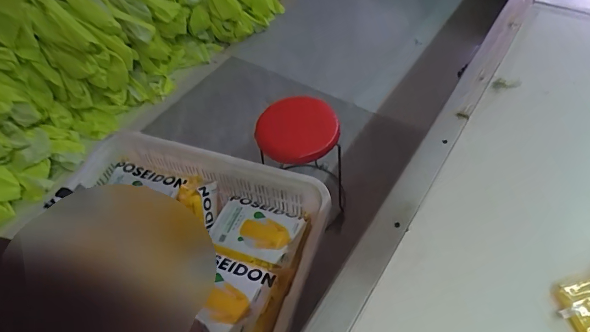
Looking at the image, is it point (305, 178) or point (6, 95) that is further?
point (6, 95)

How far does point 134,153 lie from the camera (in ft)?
4.05

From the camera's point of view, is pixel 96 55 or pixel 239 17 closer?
pixel 96 55

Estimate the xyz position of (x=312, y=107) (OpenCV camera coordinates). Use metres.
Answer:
(0.057, -0.186, 1.214)

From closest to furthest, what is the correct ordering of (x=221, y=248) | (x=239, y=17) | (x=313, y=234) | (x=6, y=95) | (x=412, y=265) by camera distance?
(x=412, y=265)
(x=313, y=234)
(x=221, y=248)
(x=6, y=95)
(x=239, y=17)

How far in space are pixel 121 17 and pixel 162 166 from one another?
76.9 centimetres

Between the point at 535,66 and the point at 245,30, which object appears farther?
the point at 245,30

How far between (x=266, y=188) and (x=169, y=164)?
0.33 meters

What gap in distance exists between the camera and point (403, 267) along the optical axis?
1.729ft

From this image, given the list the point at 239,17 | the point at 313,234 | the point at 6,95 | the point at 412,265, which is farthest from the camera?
the point at 239,17

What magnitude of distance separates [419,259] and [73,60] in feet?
5.12

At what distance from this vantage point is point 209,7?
1.82 metres

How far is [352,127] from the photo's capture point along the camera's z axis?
5.680 feet

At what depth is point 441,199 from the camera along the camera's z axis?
580 mm

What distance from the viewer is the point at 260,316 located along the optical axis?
95.9 centimetres

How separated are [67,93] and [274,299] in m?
1.24

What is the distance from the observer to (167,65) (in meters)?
1.84

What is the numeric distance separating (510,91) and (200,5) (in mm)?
1530

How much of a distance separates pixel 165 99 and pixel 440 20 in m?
1.73

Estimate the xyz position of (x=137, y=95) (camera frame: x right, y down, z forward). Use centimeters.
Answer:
(-73.3, -32.7, 177.0)

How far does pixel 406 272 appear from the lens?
1.733 ft

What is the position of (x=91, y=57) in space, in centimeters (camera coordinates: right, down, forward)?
(-80.9, -43.1, 151.6)

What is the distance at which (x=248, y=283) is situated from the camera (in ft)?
3.36
